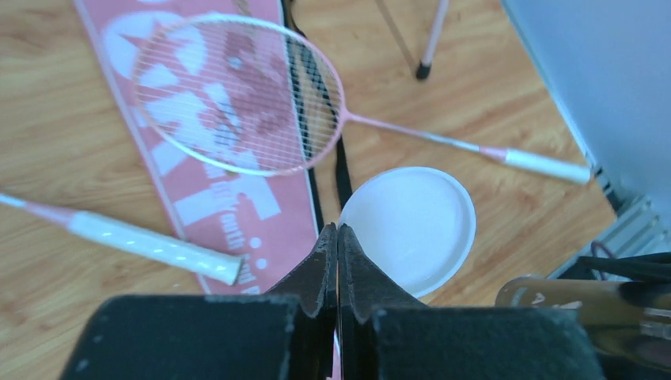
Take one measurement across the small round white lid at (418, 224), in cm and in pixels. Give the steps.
True size ≈ 5.4 cm
Edge pixels: (371, 178), (460, 266)
Apparent size = √((460 - 371)² + (266 - 178)²) = 125 px
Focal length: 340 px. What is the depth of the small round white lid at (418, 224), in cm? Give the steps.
Depth = focal length × true size / apparent size = 340 × 5.4 / 125 = 14.7 cm
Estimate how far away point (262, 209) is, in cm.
38.6
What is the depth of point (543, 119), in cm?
57.4
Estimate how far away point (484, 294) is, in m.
0.470
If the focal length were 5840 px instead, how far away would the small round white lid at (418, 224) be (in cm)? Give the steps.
Depth = focal length × true size / apparent size = 5840 × 5.4 / 125 = 252.3 cm
